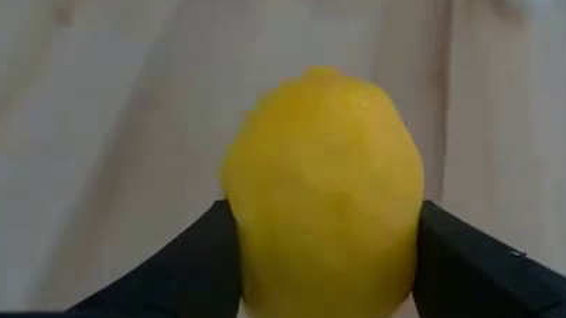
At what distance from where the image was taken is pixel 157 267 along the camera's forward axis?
0.235ft

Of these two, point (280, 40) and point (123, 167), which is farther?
point (280, 40)

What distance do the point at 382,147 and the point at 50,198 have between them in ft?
0.453

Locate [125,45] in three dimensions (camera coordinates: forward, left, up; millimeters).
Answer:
(212, 73, 53)

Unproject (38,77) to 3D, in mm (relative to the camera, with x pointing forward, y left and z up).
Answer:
(201, 108, 36)

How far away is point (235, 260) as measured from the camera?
0.300 feet

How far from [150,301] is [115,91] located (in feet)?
0.516

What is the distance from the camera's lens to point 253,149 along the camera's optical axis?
98mm

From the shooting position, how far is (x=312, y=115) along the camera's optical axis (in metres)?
0.095

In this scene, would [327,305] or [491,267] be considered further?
[327,305]

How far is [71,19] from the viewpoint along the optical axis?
217 millimetres

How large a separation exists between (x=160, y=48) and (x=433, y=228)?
16.3cm

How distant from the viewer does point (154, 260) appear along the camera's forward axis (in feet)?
0.246

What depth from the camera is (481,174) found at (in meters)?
0.193

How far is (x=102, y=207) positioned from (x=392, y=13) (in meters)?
0.166

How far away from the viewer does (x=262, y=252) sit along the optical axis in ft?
0.302

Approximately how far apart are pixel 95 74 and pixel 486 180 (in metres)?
0.175

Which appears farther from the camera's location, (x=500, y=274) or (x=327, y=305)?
(x=327, y=305)

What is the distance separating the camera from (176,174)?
18.4 cm

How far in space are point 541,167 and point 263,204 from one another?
6.08 inches

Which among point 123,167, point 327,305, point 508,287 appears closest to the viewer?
point 508,287

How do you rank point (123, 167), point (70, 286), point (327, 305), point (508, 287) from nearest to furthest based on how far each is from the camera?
1. point (508, 287)
2. point (327, 305)
3. point (70, 286)
4. point (123, 167)

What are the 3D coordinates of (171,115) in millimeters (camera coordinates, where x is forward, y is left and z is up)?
(196, 48, 19)
